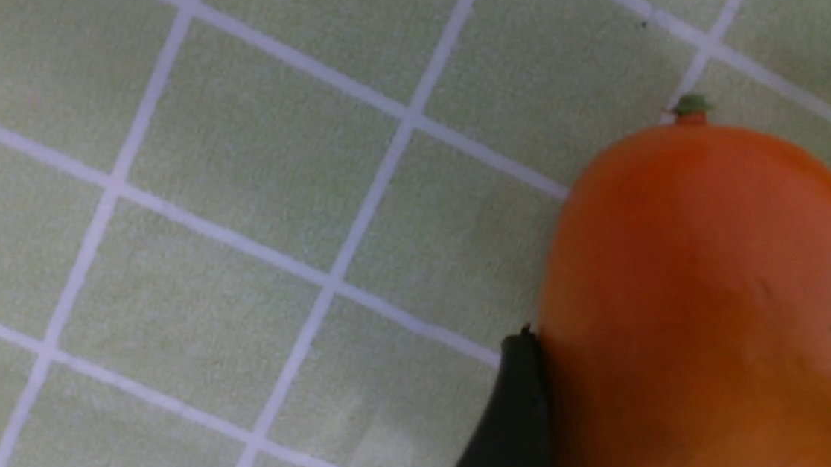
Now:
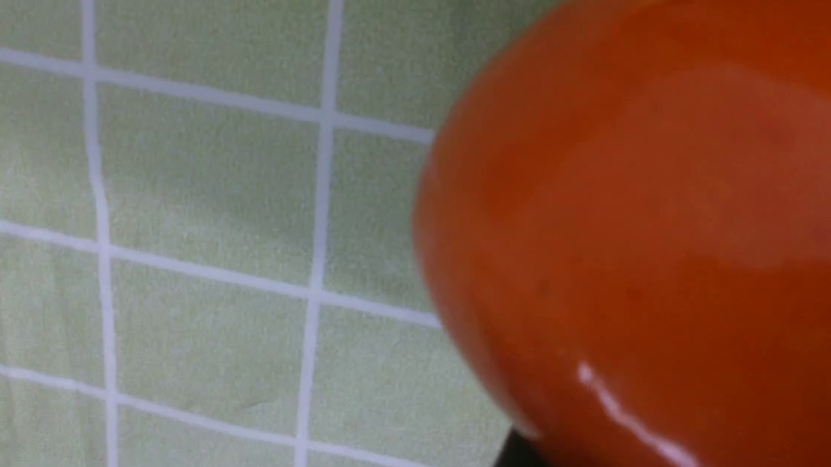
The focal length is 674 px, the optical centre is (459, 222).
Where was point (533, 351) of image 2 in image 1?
moved
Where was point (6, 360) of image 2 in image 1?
out of view
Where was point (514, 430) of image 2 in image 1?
on the gripper
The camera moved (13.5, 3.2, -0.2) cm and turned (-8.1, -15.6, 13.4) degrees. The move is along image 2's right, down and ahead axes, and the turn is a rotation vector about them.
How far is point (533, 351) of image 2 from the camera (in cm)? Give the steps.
Match in image 1: it moved, so can't triangulate
Estimated depth ~ 7.7 cm
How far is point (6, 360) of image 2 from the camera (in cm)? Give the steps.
Match in image 1: out of view, so can't triangulate
Estimated depth ~ 16.8 cm
